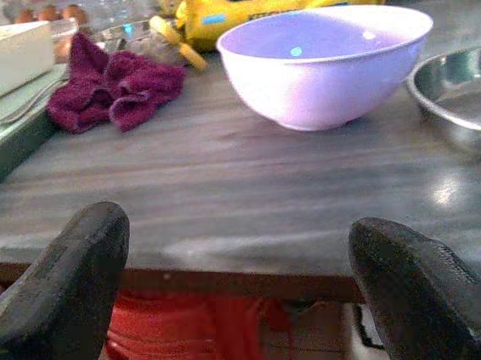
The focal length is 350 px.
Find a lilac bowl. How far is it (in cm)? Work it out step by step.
Position in the image: (314, 68)
Endpoints: (231, 82), (418, 54)
Span in pixels = sqrt((418 - 231)^2 + (82 - 54)^2) = 189 px
True span ≈ 11.5 cm
Distance from the camera = focal length * true span / span in pixels = 350 * 11.5 / 189 = 21.3 cm
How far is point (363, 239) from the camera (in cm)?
9.5
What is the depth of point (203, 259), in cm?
18.7
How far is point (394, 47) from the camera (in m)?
0.190
